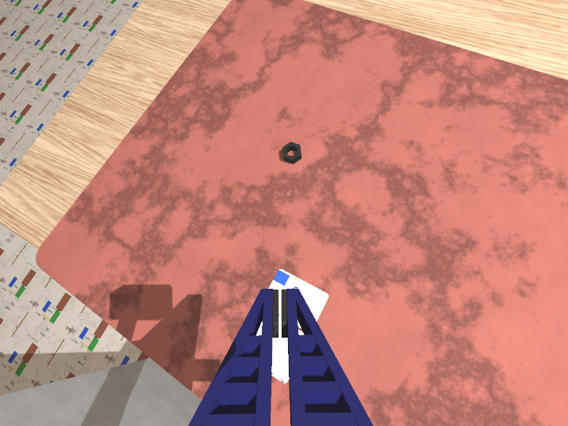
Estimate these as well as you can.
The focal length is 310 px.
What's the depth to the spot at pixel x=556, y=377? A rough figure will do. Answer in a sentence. The distance between the lens and the spot at pixel x=556, y=377 is 24 centimetres.
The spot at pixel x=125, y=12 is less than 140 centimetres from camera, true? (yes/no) No.
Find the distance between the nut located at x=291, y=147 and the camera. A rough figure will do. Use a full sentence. The camera's distance to the nut located at x=291, y=147 comes out to 33 centimetres.
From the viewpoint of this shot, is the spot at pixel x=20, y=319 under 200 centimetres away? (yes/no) Yes.
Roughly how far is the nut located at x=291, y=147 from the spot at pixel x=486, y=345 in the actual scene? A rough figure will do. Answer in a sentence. distance from the nut located at x=291, y=147 to the spot at pixel x=486, y=345 is roughly 25 centimetres
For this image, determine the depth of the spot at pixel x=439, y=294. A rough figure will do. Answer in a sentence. The distance between the lens and the spot at pixel x=439, y=294 is 27 centimetres.
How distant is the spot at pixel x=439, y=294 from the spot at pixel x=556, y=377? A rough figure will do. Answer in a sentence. The spot at pixel x=556, y=377 and the spot at pixel x=439, y=294 sit about 10 centimetres from each other.
